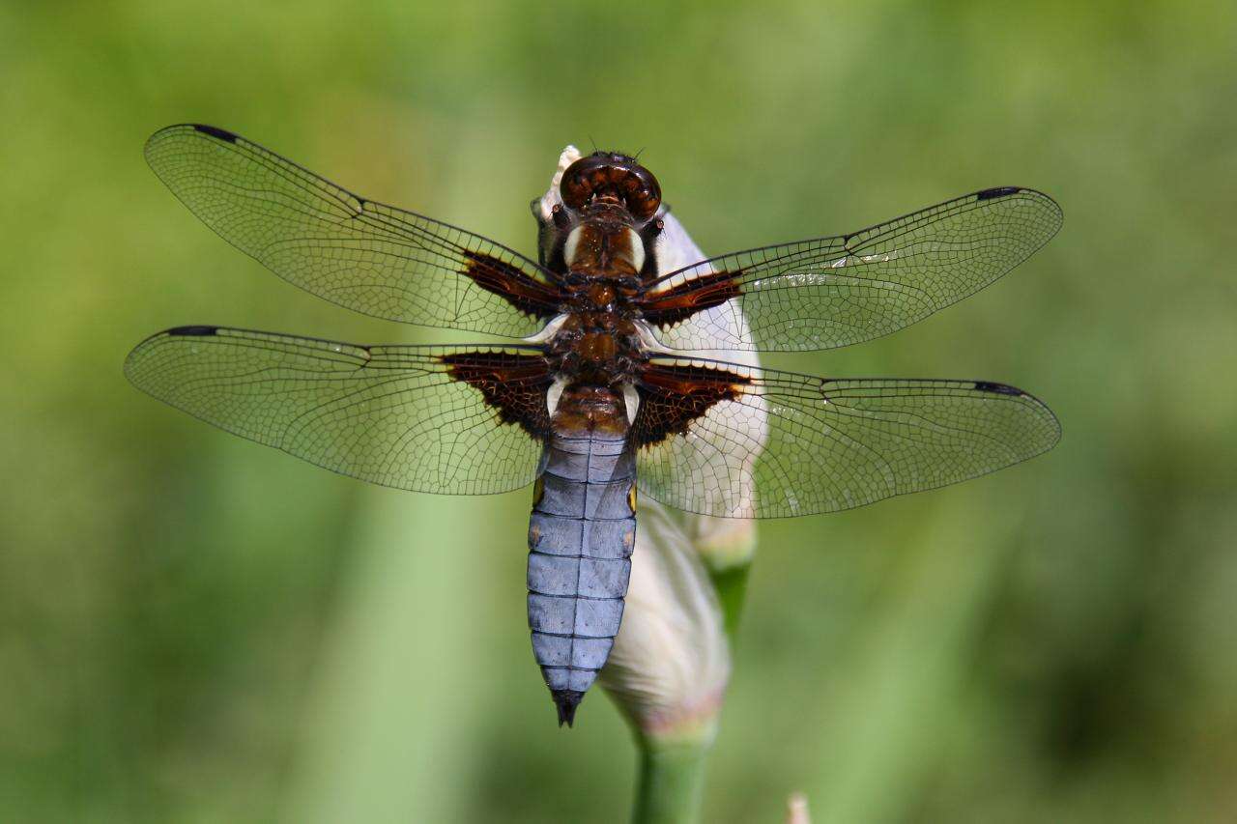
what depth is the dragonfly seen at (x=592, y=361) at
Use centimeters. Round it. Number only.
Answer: 13
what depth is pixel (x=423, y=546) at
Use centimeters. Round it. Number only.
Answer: 15
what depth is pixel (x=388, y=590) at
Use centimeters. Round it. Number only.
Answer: 15
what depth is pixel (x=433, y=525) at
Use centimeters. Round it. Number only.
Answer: 15
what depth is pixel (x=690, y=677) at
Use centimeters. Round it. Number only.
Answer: 12
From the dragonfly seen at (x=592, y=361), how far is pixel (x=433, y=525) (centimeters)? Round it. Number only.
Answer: 3
